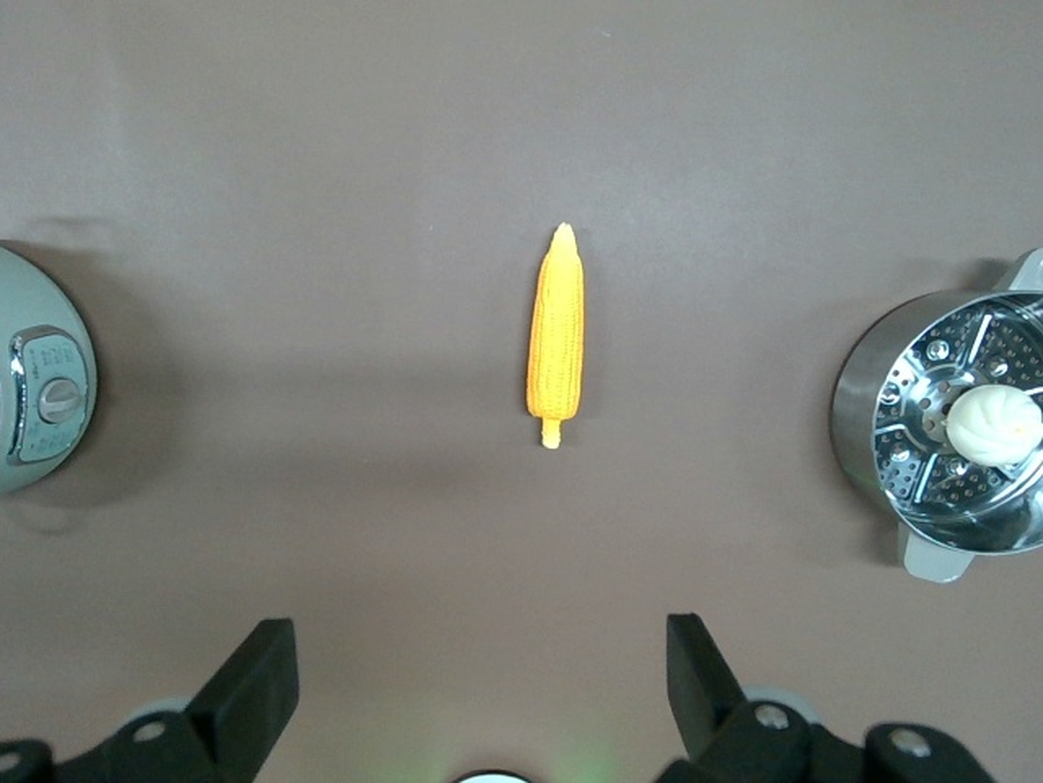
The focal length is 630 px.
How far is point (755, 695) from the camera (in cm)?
68.0
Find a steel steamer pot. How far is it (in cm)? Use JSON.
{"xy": [872, 410], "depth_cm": 55.3}
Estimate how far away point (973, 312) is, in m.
0.588
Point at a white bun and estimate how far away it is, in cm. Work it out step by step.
Location: (998, 421)
Edges: (994, 384), (994, 465)
Apparent size = 465 - 384 = 81 px
True size ≈ 7.6 cm
Depth = focal length × true size / apparent size = 630 × 7.6 / 81 = 59.1 cm
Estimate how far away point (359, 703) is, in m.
0.694
